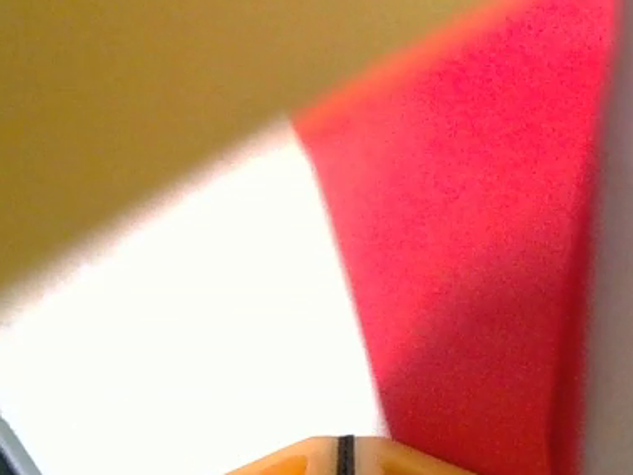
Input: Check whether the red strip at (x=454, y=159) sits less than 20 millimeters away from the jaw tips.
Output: no
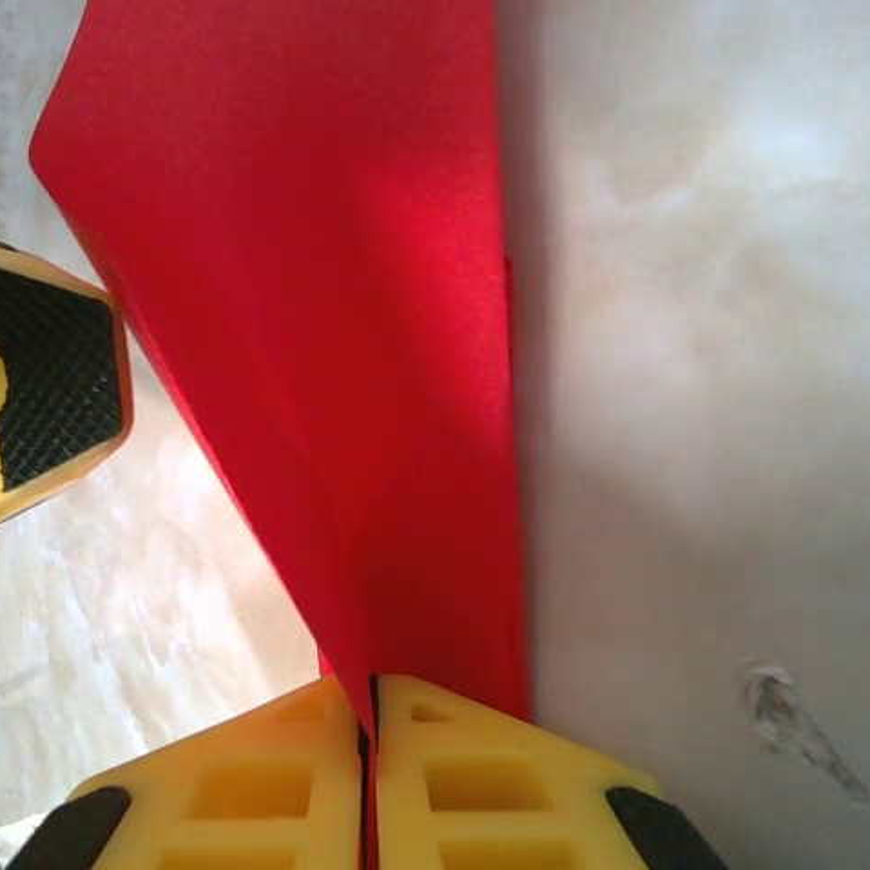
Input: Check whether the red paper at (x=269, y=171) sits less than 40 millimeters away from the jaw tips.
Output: no
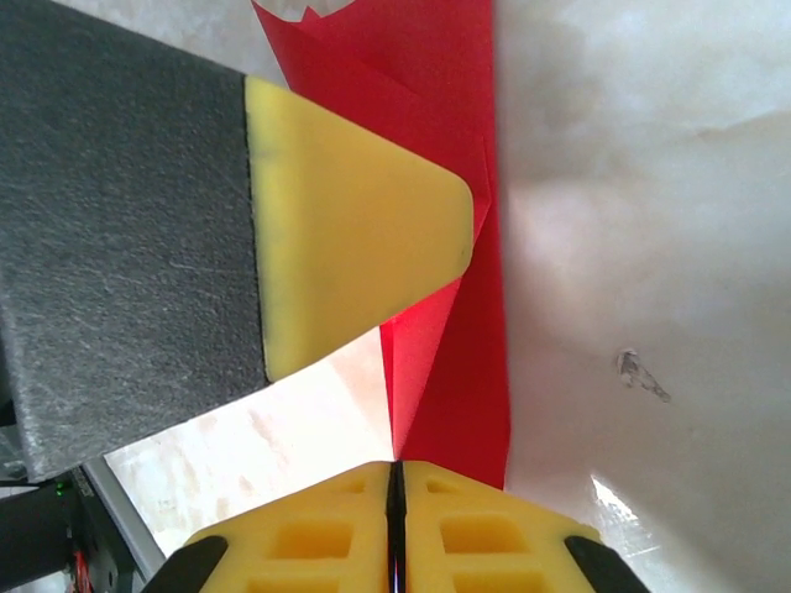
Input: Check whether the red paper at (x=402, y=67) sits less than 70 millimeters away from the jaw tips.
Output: no
